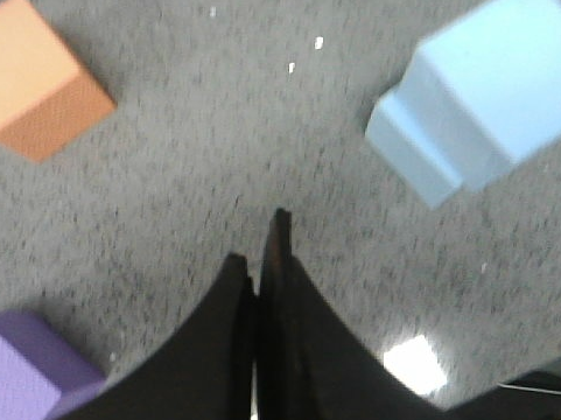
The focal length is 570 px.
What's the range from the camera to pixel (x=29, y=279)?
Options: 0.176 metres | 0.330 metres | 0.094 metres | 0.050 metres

0.330 metres

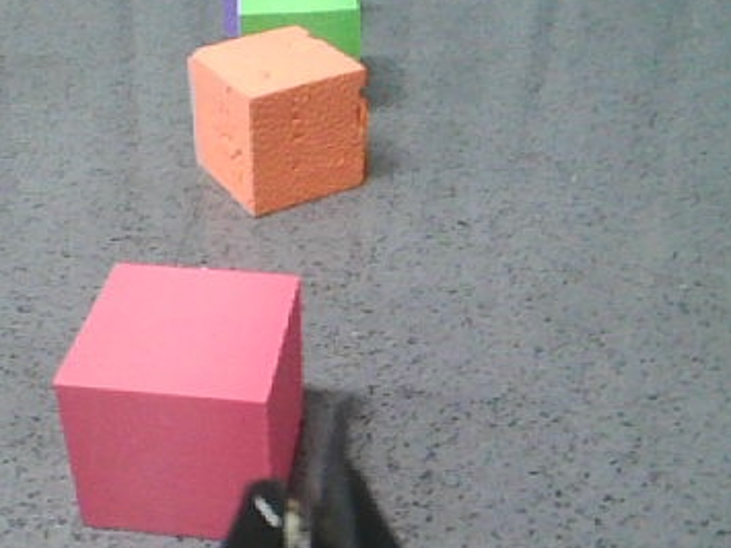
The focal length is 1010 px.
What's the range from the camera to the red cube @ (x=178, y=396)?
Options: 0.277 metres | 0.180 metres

0.277 metres

